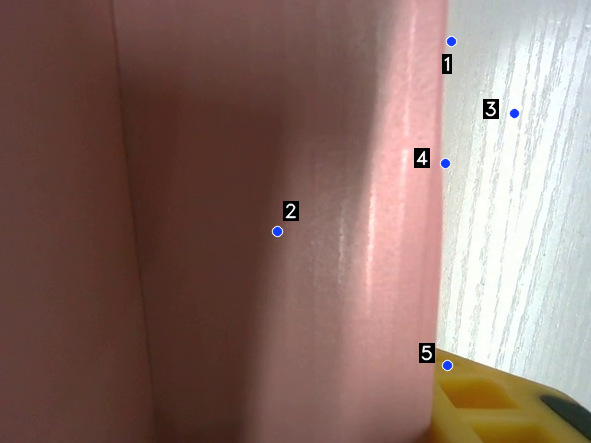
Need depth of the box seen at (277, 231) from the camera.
2.0 inches
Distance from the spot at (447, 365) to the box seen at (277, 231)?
1.9 inches
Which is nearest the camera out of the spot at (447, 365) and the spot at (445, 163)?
The spot at (447, 365)
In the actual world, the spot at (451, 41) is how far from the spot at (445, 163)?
1.8 inches
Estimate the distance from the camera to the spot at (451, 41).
5.2 inches
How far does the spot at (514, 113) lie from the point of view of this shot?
5.3 inches
